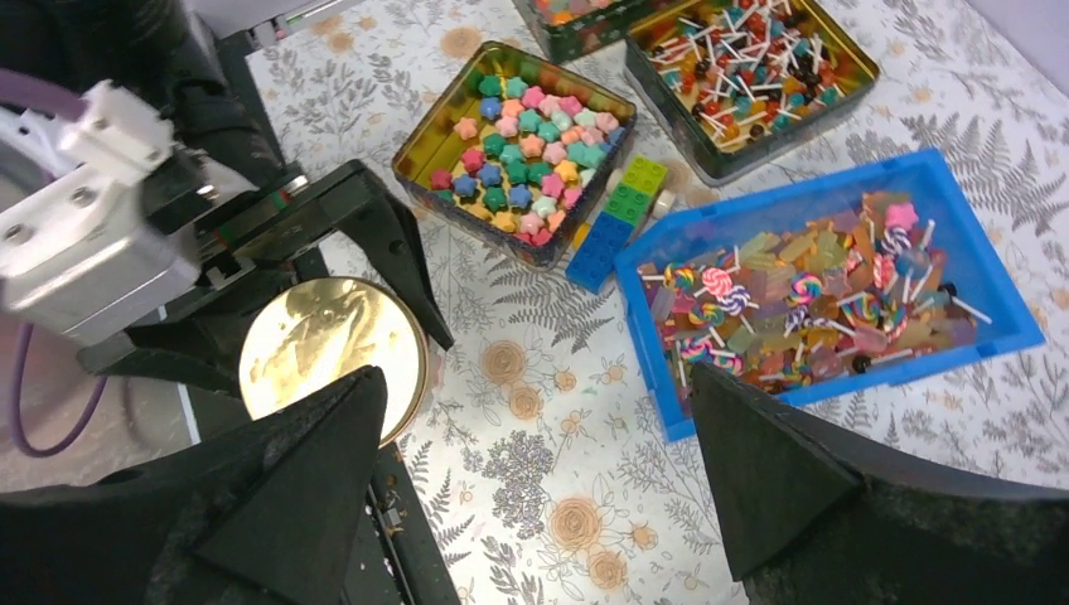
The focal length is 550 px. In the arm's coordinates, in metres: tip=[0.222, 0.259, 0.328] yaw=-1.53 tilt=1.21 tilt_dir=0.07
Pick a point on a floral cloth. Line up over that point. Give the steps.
Floral cloth: pixel (569, 503)
Where the gripper would land: (578, 457)
Gap right in the image ≈ -0.008 m
Gap up in the image ≈ -0.036 m
Image right, in the arm's axes = (cos(yaw), sin(yaw)) = (cos(-1.53), sin(-1.53)) = (0.041, -0.999)
Image up, in the arm's axes = (-sin(yaw), cos(yaw)) = (0.999, 0.041)
Move = gap right × image right + gap up × image up = -0.008 × (0.041, -0.999) + (-0.036) × (0.999, 0.041) = (-0.036, 0.007) m
Target = tip + move = (0.222, 0.259) + (-0.036, 0.007) = (0.186, 0.266) m
Length of the move = √((-0.036)² + 0.007²) = 0.037 m
Lined up before moving (within 0.02 m)? 0.037 ≥ 0.02, so no
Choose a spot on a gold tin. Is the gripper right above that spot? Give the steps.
Gold tin: pixel (335, 327)
Where the gripper would land: (578, 457)
Gap right in the image ≈ -0.099 m
Gap up in the image ≈ 0.042 m
Image right, in the arm's axes = (cos(yaw), sin(yaw)) = (cos(-1.53), sin(-1.53)) = (0.041, -0.999)
Image up, in the arm's axes = (-sin(yaw), cos(yaw)) = (0.999, 0.041)
Move = gap right × image right + gap up × image up = -0.099 × (0.041, -0.999) + 0.042 × (0.999, 0.041) = (0.038, 0.101) m
Target = tip + move = (0.222, 0.259) + (0.038, 0.101) = (0.260, 0.360) m
Length of the move = √(0.038² + 0.101²) = 0.108 m
Lined up (within 0.02 m)? 0.108 ≥ 0.02, so no
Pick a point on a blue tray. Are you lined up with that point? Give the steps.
Blue tray: pixel (692, 232)
Where the gripper would land: (578, 457)
Gap right in the image ≈ 0.092 m
Gap up in the image ≈ 0.154 m
Image right, in the arm's axes = (cos(yaw), sin(yaw)) = (cos(-1.53), sin(-1.53)) = (0.041, -0.999)
Image up, in the arm's axes = (-sin(yaw), cos(yaw)) = (0.999, 0.041)
Move = gap right × image right + gap up × image up = 0.092 × (0.041, -0.999) + 0.154 × (0.999, 0.041) = (0.158, -0.086) m
Target = tip + move = (0.222, 0.259) + (0.158, -0.086) = (0.380, 0.173) m
Length of the move = √(0.158² + (-0.086)²) = 0.180 m
Lined up (within 0.02 m)? 0.180 ≥ 0.02, so no
